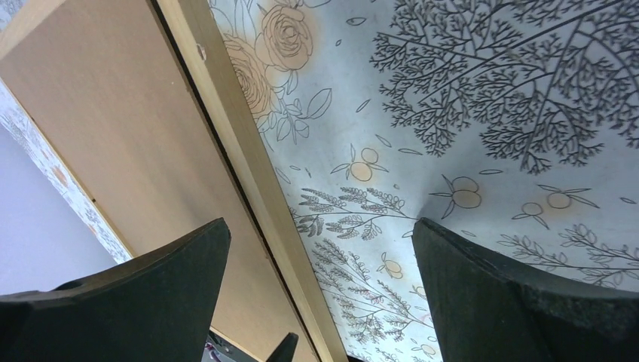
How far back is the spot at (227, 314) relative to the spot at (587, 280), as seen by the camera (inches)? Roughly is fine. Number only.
10
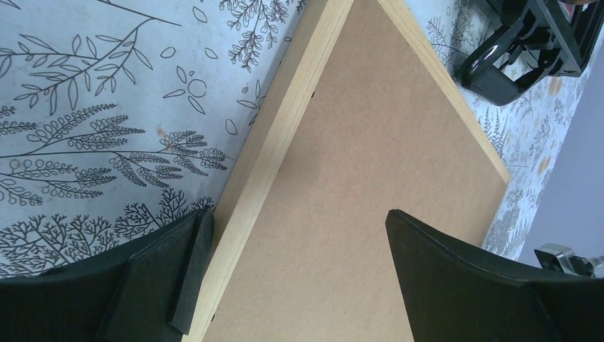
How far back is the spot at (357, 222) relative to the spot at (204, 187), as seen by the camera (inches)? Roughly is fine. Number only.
3
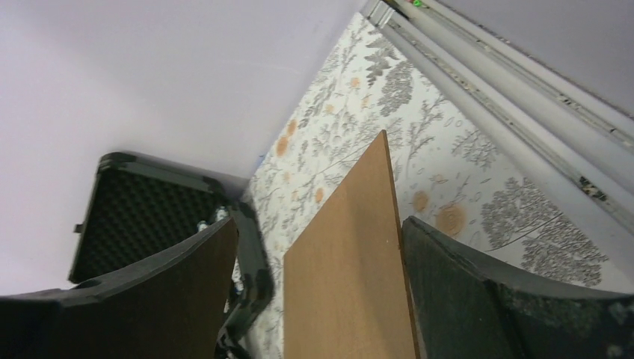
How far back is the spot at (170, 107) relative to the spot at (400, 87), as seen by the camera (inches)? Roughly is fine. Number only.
5
